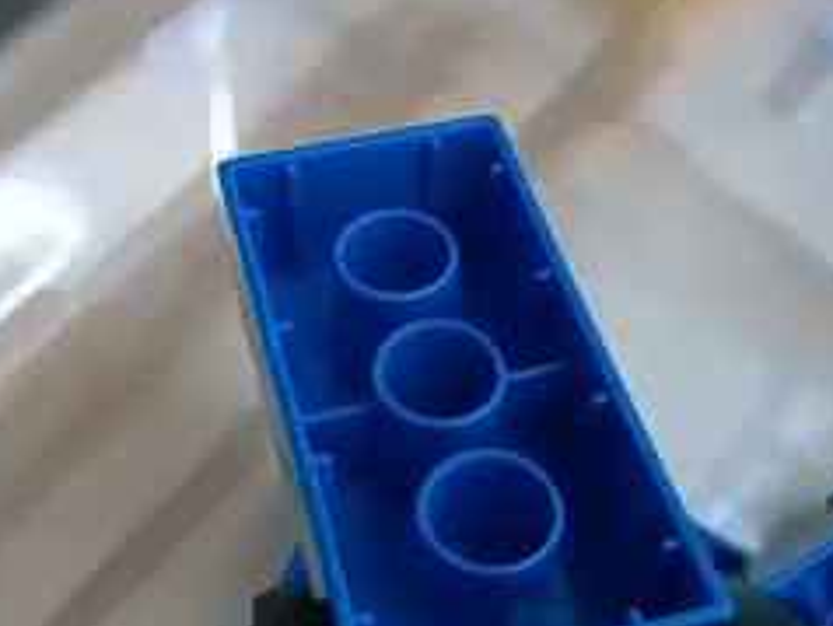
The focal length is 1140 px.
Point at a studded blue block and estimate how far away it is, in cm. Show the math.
Pixel: (453, 480)
Edge pixels: (294, 480), (628, 401)
Size in pixels = √((628 - 294)² + (480 - 401)²) = 343 px
Real size ≈ 3.0 cm
Depth = focal length × real size / size in pixels = 1140 × 3.0 / 343 = 10.0 cm
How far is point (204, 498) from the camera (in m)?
0.21
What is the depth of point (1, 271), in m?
0.23
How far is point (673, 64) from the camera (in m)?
0.26
